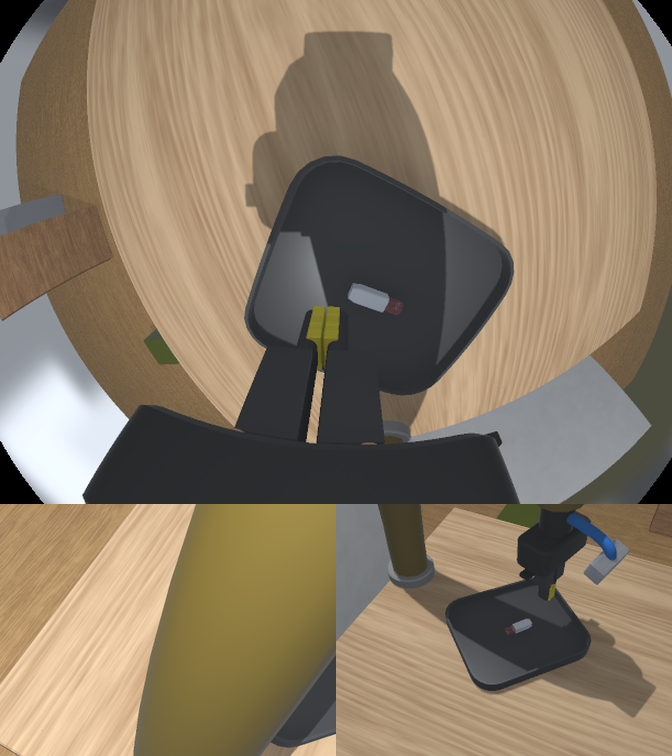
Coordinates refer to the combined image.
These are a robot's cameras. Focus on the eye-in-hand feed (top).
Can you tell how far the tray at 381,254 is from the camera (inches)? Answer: Approx. 7.9 in
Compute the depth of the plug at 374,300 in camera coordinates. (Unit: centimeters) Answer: Approx. 19.8 cm
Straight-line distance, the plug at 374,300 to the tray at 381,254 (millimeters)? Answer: Approx. 38 mm
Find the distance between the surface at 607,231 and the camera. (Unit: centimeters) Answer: Approx. 17.0 cm
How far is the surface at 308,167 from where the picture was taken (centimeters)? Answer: Approx. 16.6 cm
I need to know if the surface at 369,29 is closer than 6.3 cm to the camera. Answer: Nope
